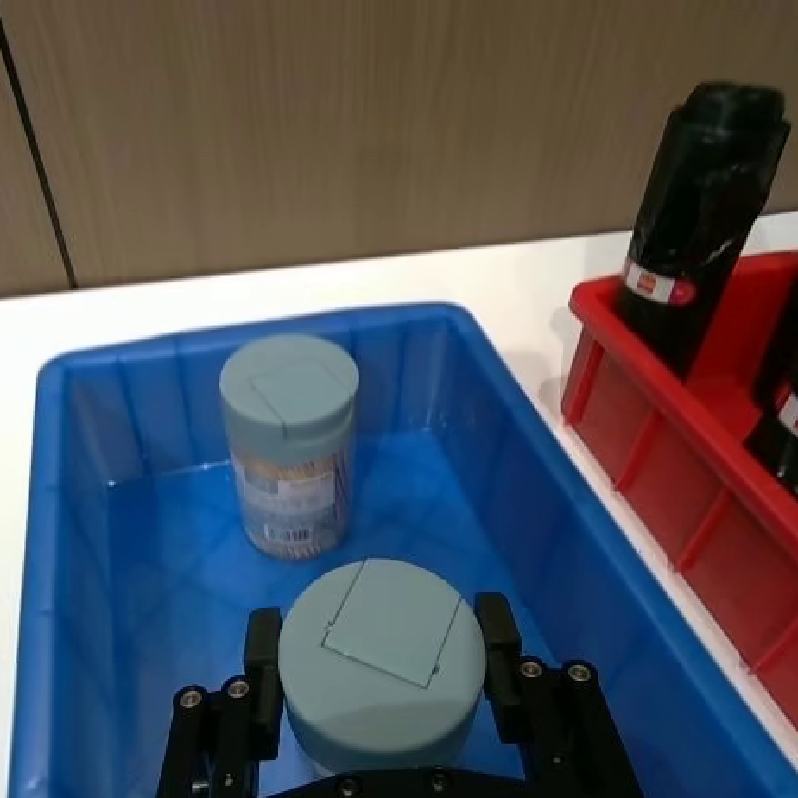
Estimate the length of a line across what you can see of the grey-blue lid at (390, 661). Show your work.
Real size ≈ 4.9 cm
Opposite edges: (280, 670), (483, 655)
Apparent size = √((483 − 280)² + (670 − 655)²) = 204 px
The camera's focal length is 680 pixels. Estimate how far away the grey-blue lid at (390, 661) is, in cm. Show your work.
Depth = focal length × real size / apparent size = 680 × 4.9 / 204 = 16.3 cm
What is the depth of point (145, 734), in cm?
22.2
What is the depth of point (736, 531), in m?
0.244
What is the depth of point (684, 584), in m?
0.279
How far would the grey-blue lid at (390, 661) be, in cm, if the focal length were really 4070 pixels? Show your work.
Depth = focal length × real size / apparent size = 4070 × 4.9 / 204 = 97.8 cm
